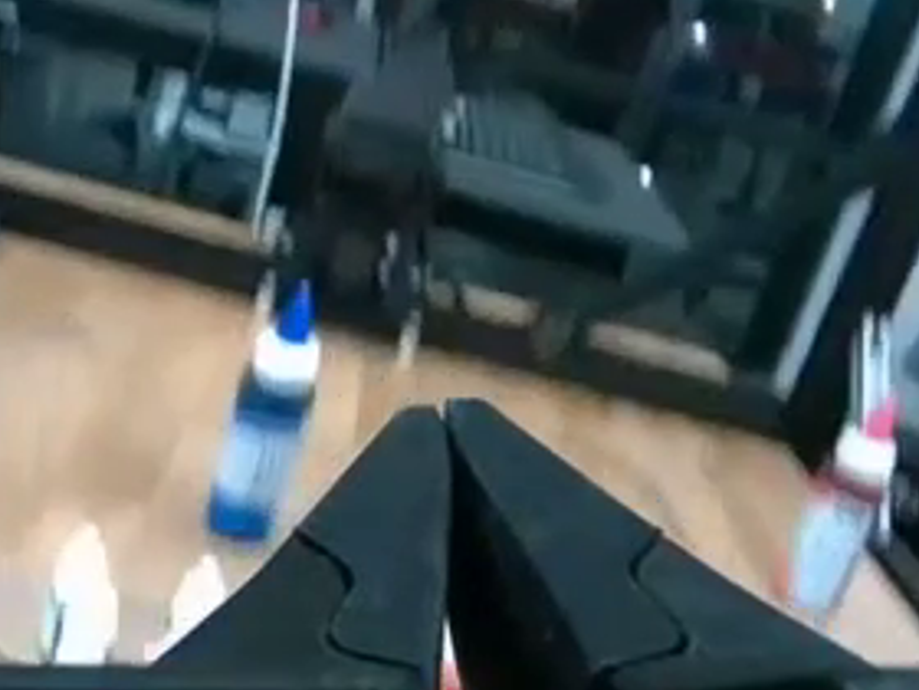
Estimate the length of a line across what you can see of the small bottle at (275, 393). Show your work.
True size ≈ 11.8 cm
Endpoints: (236, 540), (305, 286)
Size in the image = √((305 − 236)² + (540 − 286)²) = 263 px
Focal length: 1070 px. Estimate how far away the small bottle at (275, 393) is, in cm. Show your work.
Distance from the camera = focal length × true size ÷ size in the image = 1070 × 11.8 ÷ 263 = 48.0 cm
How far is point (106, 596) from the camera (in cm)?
41.7
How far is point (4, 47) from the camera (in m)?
1.117
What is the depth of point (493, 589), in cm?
8.0
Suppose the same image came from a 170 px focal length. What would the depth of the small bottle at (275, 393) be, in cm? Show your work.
Distance from the camera = focal length × true size ÷ size in the image = 170 × 11.8 ÷ 263 = 7.6 cm
